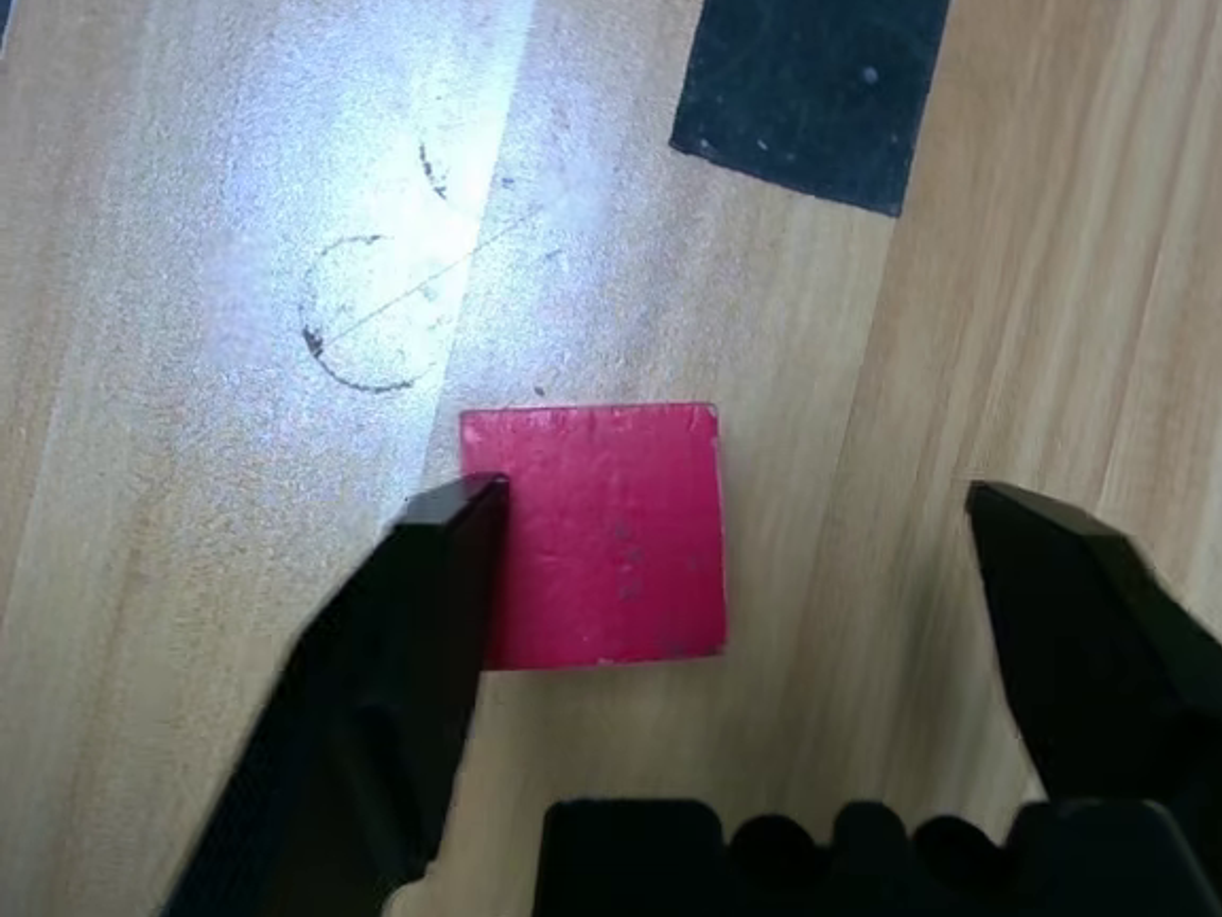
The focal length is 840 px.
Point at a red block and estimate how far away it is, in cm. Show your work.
Location: (616, 563)
Edge pixels: (588, 408), (599, 663)
Size in the image = √((599 − 588)² + (663 − 408)²) = 255 px
Real size ≈ 4.1 cm
Depth = focal length × real size / size in the image = 840 × 4.1 / 255 = 13.5 cm
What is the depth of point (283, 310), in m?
0.154
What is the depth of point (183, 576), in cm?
15.4
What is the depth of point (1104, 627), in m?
0.093
